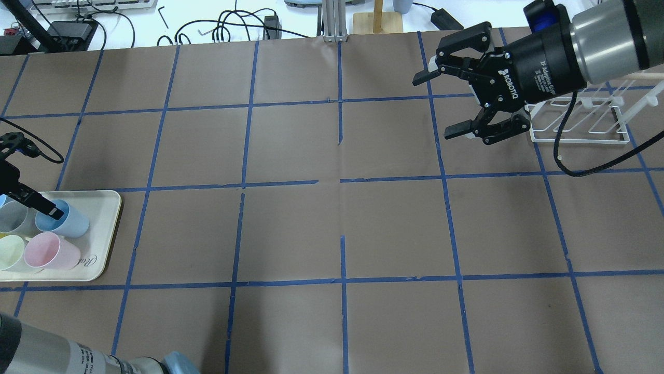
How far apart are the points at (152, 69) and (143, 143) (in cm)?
25.4
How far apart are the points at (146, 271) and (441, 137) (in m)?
0.771
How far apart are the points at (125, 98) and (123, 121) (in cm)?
8.2
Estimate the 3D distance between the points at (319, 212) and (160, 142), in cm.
47.0
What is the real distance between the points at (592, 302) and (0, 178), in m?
1.195
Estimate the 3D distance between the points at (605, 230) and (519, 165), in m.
0.224
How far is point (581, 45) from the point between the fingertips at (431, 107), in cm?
18.1
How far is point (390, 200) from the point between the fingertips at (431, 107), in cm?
39.2
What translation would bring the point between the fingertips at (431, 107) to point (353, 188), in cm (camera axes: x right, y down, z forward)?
-8.7, 11.1, 38.0
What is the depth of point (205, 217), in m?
0.865
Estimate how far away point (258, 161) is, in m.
0.918
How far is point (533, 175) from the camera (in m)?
0.865
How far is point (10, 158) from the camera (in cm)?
96.6
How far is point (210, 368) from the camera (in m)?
0.727
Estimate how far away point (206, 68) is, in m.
1.053
